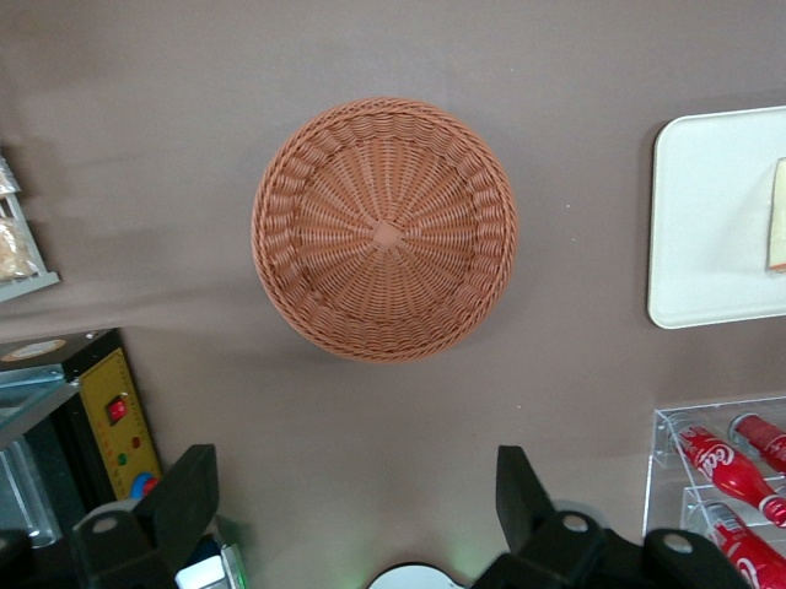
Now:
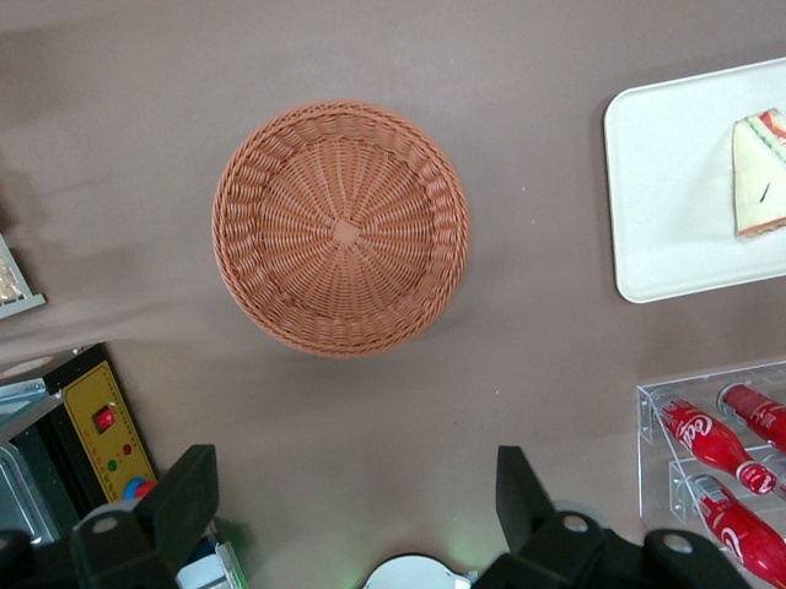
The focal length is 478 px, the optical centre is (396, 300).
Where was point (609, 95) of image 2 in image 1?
[663, 120]
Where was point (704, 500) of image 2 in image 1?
[718, 527]
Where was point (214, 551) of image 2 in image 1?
[219, 553]
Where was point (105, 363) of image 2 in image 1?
[119, 351]
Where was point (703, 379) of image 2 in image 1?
[714, 407]
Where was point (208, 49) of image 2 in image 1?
[262, 30]
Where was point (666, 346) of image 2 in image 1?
[687, 373]
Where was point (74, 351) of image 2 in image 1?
[88, 336]
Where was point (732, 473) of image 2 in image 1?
[755, 505]
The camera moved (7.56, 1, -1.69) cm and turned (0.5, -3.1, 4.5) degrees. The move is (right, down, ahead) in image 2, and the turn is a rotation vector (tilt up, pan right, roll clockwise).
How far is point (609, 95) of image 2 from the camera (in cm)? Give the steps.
In image 1: (663, 120)
Lens distortion: small
With the camera's turn undone = (663, 120) rotated by (-0.5, 3.1, -4.5) degrees = (682, 97)
Shift in x = 682 - 609 = 73 px
Pixels from centre = 682 - 396 = 286 px
Depth = (focal length * move right - pixels from centre * move ahead) / shift = (478 * 7.56 - 286 * (-1.69)) / 73 = (3613.68 - (-483.34)) / 73 = 4097.02 / 73 = 56.1 cm
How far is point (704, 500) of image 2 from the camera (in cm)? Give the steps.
In image 1: (718, 527)
Lens distortion: small
With the camera's turn undone = (718, 527) rotated by (-0.5, 3.1, -4.5) degrees = (777, 513)
Shift in x = 777 - 704 = 73 px
Pixels from centre = 777 - 396 = 381 px
Depth = (focal length * move right - pixels from centre * move ahead) / shift = (478 * 7.56 - 381 * (-1.69)) / 73 = (3613.68 - (-643.89)) / 73 = 4257.57 / 73 = 58.3 cm
